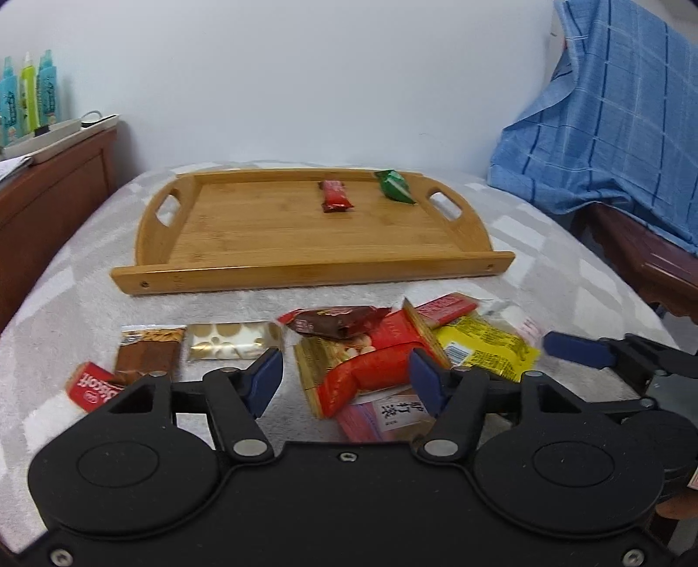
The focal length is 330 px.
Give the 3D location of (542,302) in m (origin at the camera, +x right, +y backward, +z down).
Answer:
(0.204, -0.295, 0.028)

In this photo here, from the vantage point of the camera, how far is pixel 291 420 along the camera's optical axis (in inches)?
7.05

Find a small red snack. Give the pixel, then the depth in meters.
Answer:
[336,196], 0.383 meters

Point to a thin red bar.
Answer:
(445, 307)

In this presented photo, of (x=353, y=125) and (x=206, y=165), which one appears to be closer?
(x=206, y=165)

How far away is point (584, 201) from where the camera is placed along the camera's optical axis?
0.612m

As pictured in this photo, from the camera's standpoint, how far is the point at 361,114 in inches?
25.69

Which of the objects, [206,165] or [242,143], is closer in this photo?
[206,165]

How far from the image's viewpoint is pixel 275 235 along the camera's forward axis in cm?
32.4

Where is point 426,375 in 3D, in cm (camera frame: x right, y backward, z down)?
(3.0, -11.6, 3.7)

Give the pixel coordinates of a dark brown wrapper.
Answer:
(336, 322)

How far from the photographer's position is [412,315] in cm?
21.3

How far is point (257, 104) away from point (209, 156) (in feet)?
0.514

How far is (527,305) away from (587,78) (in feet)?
2.288

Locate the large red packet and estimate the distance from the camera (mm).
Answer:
(371, 362), 181 mm

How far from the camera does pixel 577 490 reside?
3.8 centimetres

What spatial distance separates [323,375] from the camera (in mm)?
183

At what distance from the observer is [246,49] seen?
521 mm

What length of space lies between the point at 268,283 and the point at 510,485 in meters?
0.237

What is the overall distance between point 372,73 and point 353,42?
0.082 metres

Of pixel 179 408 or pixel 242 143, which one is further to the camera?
pixel 242 143

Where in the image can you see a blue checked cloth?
(611, 131)

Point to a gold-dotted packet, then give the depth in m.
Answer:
[231,345], 0.200 m
